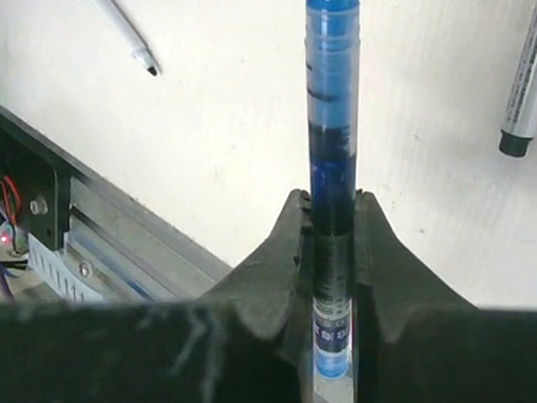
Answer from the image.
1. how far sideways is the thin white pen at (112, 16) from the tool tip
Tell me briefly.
From here, 12 cm left.
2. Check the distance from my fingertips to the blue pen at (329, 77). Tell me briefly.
The fingertips are 6 cm from the blue pen at (329, 77).
